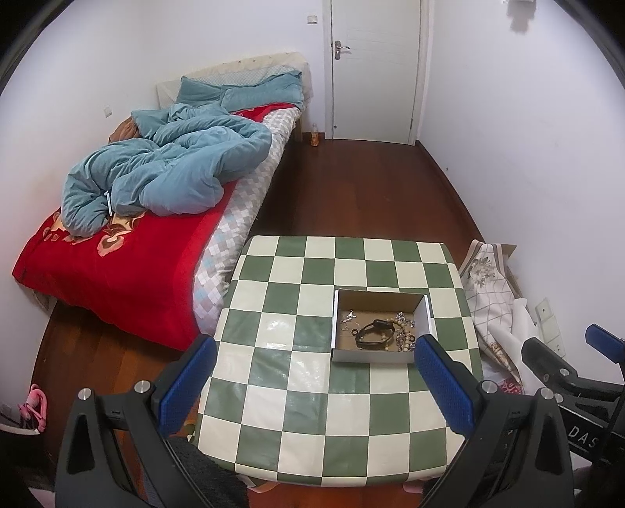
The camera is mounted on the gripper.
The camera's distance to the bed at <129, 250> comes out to 57.1 centimetres.
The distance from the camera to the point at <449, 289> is 52.5 centimetres.
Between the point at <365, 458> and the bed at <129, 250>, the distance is 79.7 centimetres.
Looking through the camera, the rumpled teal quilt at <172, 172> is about 59.1 centimetres away.
